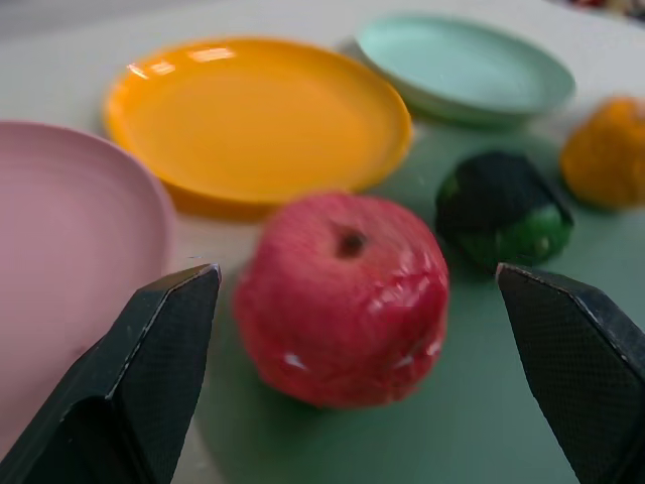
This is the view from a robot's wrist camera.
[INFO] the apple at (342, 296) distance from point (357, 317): 0.7 cm
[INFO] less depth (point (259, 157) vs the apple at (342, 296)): the apple at (342, 296)
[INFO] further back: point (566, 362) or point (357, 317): point (357, 317)
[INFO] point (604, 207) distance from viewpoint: 25.4 cm
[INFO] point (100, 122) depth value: 26.3 cm
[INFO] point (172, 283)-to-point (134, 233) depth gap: 11.6 cm
